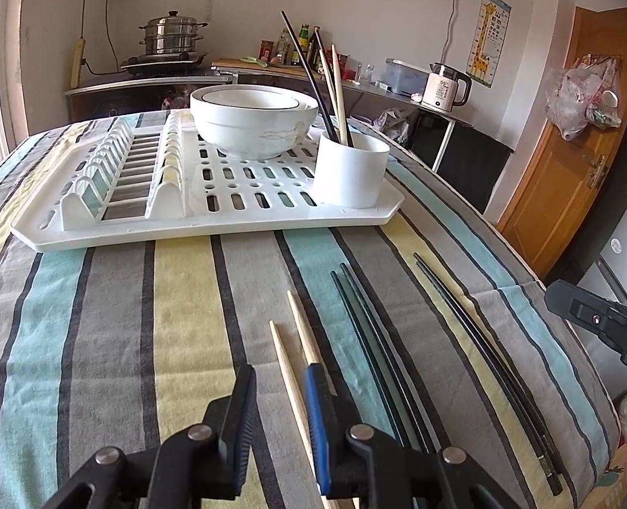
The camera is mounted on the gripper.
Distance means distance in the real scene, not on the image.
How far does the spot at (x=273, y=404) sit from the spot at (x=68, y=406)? Approx. 11.3 centimeters
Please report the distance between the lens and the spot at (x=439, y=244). Approx. 30.8 centimeters
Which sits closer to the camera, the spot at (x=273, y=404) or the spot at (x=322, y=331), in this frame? The spot at (x=273, y=404)
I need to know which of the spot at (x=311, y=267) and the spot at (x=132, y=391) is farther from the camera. The spot at (x=311, y=267)
